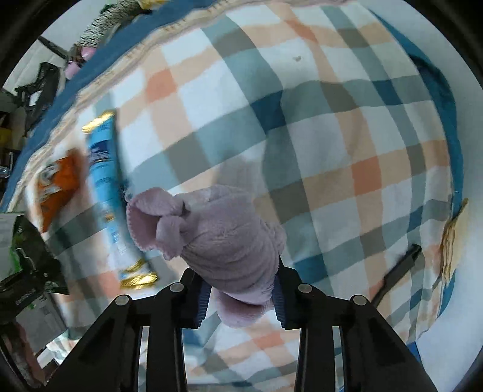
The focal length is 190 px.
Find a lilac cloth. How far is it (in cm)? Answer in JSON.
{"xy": [213, 226], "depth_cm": 7.4}
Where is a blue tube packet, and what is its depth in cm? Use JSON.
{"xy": [136, 274], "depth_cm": 13.6}
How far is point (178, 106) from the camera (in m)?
0.12
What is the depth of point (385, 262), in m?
0.14
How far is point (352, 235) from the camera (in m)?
0.14
